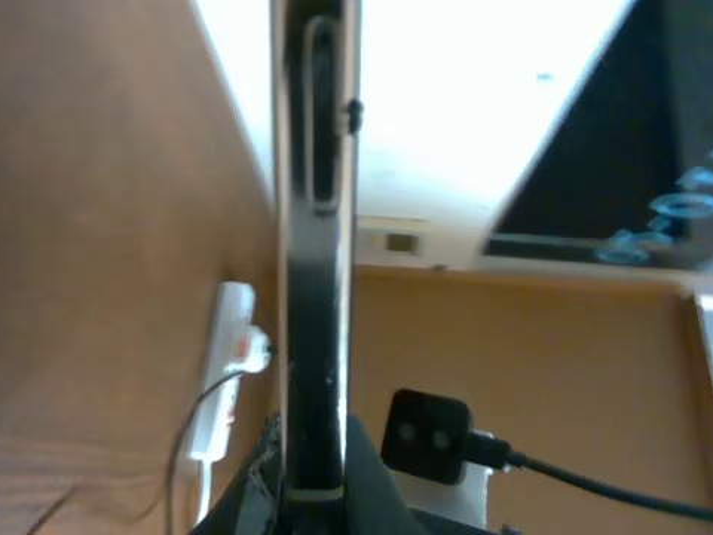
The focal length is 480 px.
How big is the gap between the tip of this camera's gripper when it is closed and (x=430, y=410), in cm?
18.2

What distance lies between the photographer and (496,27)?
0.44 metres

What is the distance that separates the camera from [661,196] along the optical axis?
2.532 ft

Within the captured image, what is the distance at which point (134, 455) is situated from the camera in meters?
0.38

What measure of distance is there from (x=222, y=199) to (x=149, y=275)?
0.18m

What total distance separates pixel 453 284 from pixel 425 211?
267mm

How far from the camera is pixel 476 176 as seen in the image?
683 millimetres

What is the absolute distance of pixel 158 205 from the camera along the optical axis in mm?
397

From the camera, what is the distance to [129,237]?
35.4 centimetres

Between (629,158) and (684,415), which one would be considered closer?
(629,158)

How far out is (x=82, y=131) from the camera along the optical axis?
0.944 ft

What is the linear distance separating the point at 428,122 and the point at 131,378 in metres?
0.42

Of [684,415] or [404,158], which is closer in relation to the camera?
[404,158]

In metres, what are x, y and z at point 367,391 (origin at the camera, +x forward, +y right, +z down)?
(0.914, 0.019, 0.234)

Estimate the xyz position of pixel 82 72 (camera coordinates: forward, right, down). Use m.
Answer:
(0.284, -0.168, -0.120)

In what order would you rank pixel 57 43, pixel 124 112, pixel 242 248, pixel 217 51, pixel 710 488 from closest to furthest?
pixel 57 43, pixel 124 112, pixel 217 51, pixel 242 248, pixel 710 488

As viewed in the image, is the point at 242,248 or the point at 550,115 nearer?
the point at 550,115

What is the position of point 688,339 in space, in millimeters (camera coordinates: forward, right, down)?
(947, 626, 137)

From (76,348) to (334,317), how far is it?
0.979 ft

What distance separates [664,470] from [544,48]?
2.523 ft

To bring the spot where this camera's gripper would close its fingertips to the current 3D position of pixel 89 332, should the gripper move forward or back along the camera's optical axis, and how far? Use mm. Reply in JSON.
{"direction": "forward", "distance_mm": 217}

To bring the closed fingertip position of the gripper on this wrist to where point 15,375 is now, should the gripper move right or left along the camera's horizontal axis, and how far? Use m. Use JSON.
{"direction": "left", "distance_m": 0.177}

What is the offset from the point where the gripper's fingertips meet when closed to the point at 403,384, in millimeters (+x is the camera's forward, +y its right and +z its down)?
(826, 94, 187)

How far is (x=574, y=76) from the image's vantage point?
0.50 meters

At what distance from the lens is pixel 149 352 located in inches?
15.77

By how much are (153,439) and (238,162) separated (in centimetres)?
34.2

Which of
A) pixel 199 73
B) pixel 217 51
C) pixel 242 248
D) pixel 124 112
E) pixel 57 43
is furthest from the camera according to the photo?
pixel 242 248
